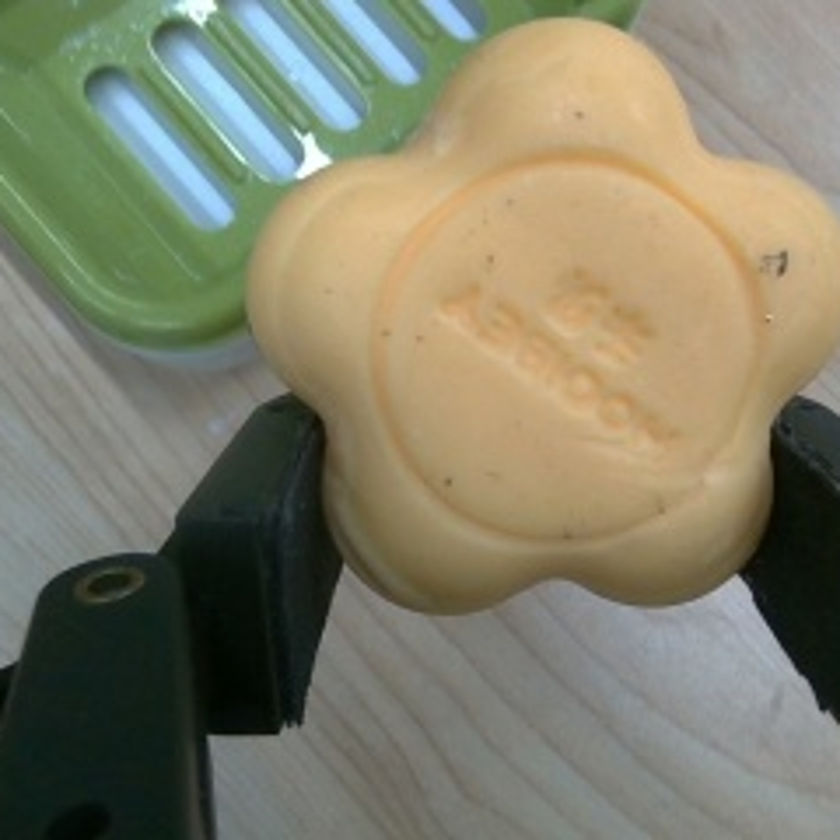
How far does the yellow flower-shaped soap at <551, 288> lie from the point of view of this shot in millimeters? Number only. 66
Judging by the image, how wide do you think the yellow flower-shaped soap at <551, 288> is in millimeters? Number only. 55
